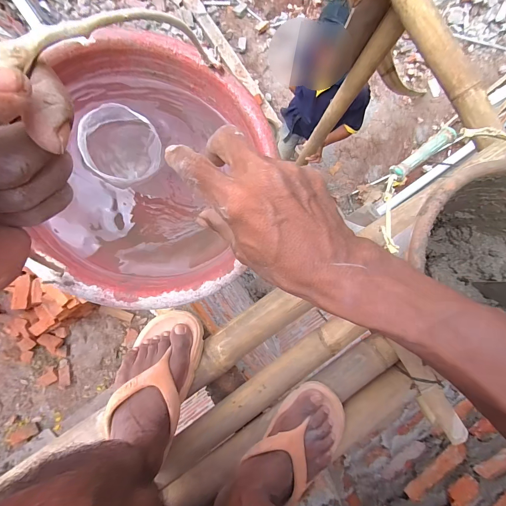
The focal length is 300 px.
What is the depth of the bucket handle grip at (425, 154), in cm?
32.4
